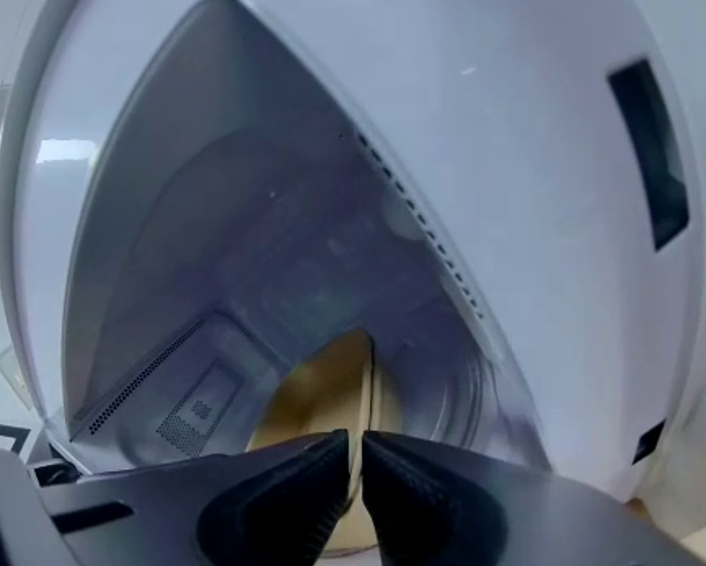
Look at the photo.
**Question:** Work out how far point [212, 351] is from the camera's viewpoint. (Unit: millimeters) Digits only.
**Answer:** 326

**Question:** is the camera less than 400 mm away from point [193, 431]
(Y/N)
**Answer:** Y

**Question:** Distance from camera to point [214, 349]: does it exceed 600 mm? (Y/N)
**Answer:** N

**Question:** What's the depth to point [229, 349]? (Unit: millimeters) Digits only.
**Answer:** 348

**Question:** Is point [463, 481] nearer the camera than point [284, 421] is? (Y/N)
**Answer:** Y

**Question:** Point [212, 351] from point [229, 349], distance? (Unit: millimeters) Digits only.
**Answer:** 27

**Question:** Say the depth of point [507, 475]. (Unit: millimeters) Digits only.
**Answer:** 54

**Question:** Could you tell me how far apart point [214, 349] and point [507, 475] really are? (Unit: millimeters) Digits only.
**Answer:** 378

